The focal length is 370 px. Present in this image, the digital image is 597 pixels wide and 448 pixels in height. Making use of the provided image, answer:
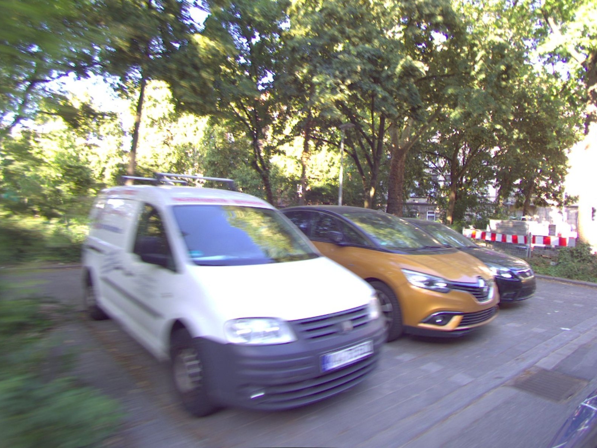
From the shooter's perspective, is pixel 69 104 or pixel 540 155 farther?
pixel 540 155

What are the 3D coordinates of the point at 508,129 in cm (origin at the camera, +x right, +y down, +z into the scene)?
(1123, -488, 1987)

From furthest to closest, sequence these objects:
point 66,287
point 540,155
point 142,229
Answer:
point 540,155 → point 66,287 → point 142,229

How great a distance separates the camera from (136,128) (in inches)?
406

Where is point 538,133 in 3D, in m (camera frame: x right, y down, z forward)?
(11.60, -4.25, 17.99)

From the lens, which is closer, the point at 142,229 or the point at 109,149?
the point at 142,229

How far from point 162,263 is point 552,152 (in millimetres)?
20786

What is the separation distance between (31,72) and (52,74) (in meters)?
0.10

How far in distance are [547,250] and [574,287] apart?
3.81 meters

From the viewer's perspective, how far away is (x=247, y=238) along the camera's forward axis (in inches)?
191

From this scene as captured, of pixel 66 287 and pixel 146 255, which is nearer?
pixel 146 255

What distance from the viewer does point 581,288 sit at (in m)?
8.31

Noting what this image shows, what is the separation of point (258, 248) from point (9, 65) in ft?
7.99

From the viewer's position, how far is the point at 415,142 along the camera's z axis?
893 inches

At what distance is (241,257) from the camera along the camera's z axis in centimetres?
326

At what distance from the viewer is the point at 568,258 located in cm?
1012

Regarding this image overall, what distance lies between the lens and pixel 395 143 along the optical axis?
67.3ft

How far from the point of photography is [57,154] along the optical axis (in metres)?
31.9

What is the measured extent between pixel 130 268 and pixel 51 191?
8.73 m

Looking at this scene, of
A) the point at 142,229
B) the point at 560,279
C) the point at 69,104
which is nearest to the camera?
the point at 69,104

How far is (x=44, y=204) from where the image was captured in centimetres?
1051

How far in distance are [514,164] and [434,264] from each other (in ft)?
81.6

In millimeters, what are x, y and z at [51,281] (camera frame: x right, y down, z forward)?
(-4613, 1032, 6876)
